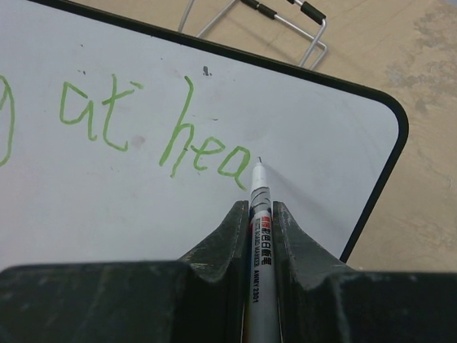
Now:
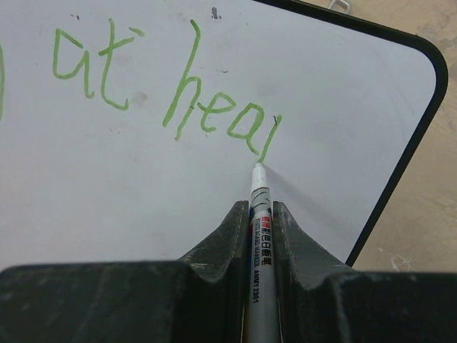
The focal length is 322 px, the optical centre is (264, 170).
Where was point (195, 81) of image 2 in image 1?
[188, 127]
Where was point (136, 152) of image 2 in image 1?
[133, 189]
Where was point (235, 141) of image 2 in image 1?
[224, 178]
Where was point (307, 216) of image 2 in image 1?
hidden
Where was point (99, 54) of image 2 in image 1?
[102, 103]
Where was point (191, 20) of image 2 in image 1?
[185, 76]
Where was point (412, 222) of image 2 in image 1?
[388, 244]
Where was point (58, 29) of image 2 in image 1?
[65, 82]
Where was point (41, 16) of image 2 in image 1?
[51, 71]
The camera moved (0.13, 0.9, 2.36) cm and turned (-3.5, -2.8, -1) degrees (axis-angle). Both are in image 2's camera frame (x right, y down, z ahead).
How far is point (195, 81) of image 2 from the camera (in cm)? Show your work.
Match in image 1: (188, 127)
Lens distortion: small
Corrected for the turn = (188, 127) rotated by (3.5, 2.8, 1) degrees = (205, 106)
Parallax in y = 106 - 81 = 25 px
Pixels from centre = 106 - 170 = -64 px
Depth = (focal length × move down - pixels from centre × move ahead) / parallax = (322 × 0.9 - (-64) × 2.36) / 25 = (289.8 - (-151.04)) / 25 = 440.84 / 25 = 17.6 cm
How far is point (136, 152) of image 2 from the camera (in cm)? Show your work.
Match in image 1: (133, 189)
Lens distortion: small
Corrected for the turn = (133, 189) rotated by (3.5, 2.8, 1) degrees = (151, 167)
Parallax in x = 151 - 136 = 15 px
Pixels from centre = 151 - 264 = -113 px
Depth = (focal length × move right - pixels from centre × move ahead) / parallax = (322 × 0.13 - (-113) × 2.36) / 15 = (41.86 - (-266.68)) / 15 = 308.54 / 15 = 20.6 cm
